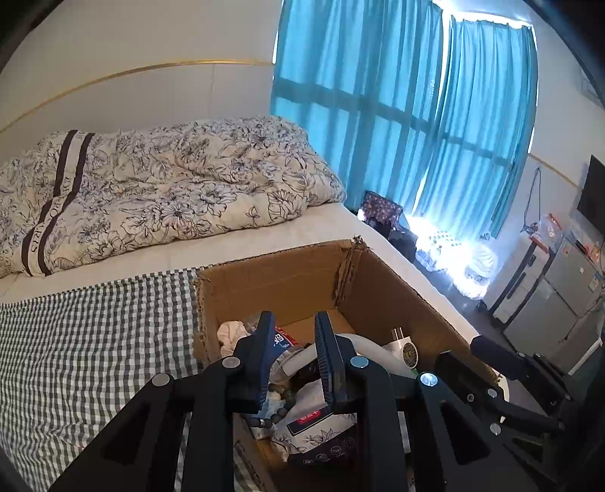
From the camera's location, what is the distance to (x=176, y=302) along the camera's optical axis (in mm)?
390

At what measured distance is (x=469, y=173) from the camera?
1.525 m

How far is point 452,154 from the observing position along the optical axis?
163.3 cm

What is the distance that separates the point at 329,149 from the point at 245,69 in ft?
2.625

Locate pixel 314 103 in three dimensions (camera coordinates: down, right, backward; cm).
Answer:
(-99.6, 13.4, -124.8)

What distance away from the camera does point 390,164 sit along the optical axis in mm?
1811

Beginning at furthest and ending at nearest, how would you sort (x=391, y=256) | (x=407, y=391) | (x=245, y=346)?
(x=391, y=256) → (x=245, y=346) → (x=407, y=391)

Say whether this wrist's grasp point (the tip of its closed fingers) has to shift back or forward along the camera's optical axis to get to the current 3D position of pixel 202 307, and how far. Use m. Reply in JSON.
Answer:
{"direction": "forward", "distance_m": 0.078}

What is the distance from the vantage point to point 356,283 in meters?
0.342

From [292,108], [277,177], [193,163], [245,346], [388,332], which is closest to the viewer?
[245,346]

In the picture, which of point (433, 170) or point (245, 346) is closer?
point (245, 346)

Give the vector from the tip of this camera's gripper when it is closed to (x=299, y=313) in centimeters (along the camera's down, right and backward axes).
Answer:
(5.2, 1.0, -23.6)

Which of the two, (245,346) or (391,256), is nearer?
(245,346)

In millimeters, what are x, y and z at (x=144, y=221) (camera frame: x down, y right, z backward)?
(-93, -368, -487)

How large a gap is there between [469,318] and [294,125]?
160.3 centimetres

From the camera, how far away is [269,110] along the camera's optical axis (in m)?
1.135

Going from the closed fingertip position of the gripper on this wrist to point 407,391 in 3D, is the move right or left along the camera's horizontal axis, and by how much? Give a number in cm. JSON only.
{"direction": "right", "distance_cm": 4.0}

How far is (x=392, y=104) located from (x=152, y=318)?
2.000 m

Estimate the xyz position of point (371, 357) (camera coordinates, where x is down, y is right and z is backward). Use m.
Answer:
(0.111, 0.089, -0.239)

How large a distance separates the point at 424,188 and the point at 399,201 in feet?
1.062

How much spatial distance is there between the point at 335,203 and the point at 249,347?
734mm

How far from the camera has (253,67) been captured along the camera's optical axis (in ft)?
3.053

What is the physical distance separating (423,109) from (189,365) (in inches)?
90.58

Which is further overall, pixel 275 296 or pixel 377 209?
pixel 377 209

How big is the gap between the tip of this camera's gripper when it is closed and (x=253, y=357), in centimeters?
4.8

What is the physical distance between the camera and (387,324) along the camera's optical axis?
294 millimetres

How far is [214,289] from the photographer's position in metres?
0.262
